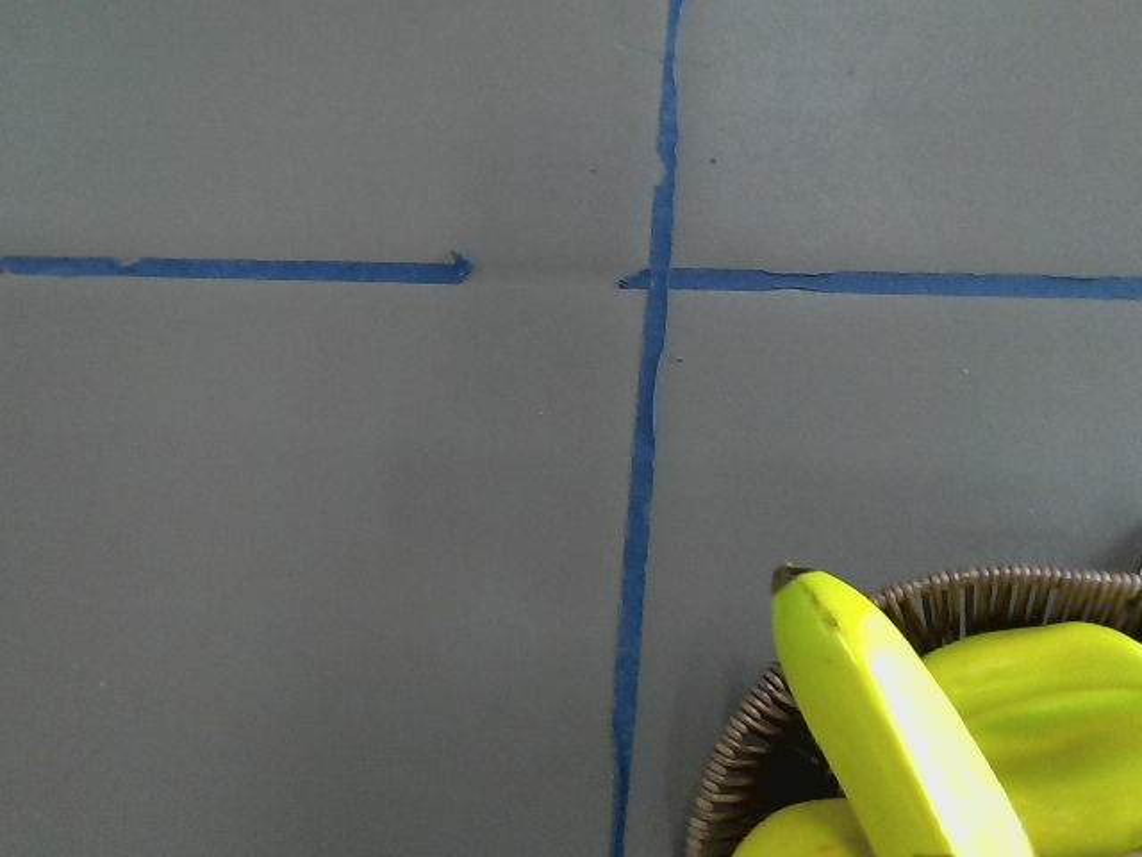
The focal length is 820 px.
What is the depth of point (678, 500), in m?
0.35
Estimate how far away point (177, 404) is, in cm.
39.3
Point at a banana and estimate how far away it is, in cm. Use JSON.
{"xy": [918, 781], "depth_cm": 22.4}
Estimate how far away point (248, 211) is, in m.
0.41
